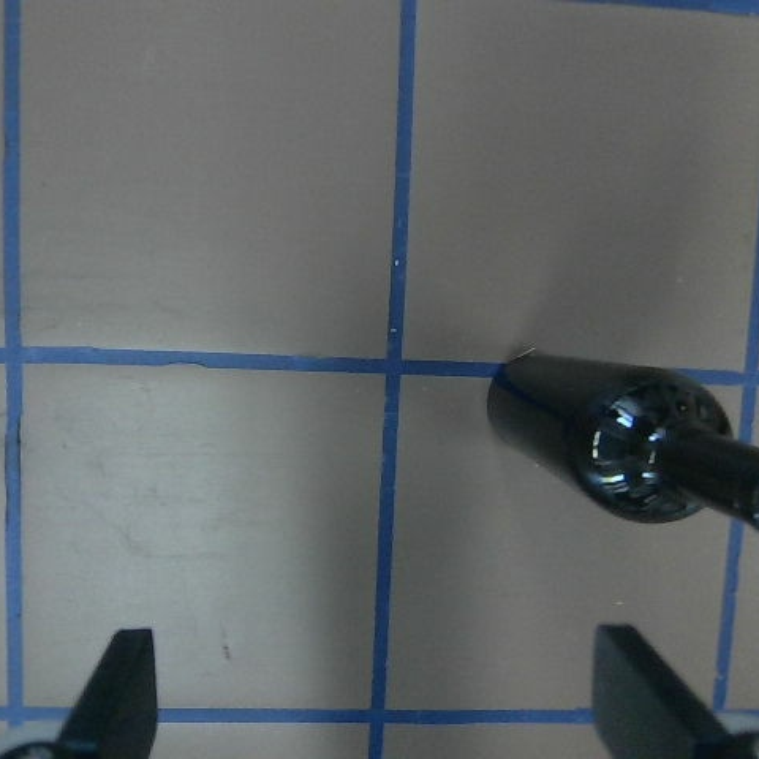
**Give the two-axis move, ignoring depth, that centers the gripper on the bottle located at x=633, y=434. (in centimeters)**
12.7 cm right, 1.8 cm up.

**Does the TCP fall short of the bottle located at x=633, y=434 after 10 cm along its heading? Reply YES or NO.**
YES.

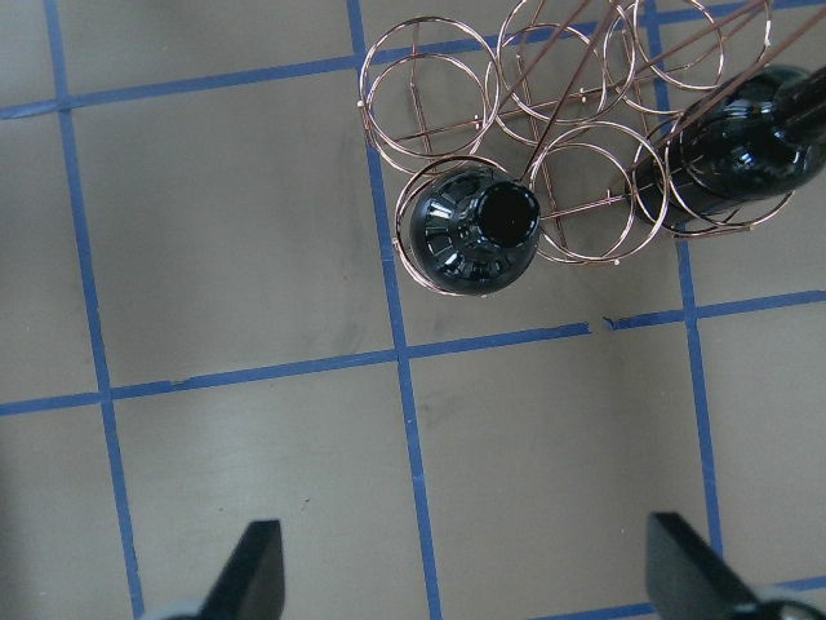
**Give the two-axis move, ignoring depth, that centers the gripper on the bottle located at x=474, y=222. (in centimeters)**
1.1 cm right, 8.6 cm up.

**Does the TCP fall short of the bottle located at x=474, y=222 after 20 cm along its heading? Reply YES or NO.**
NO.

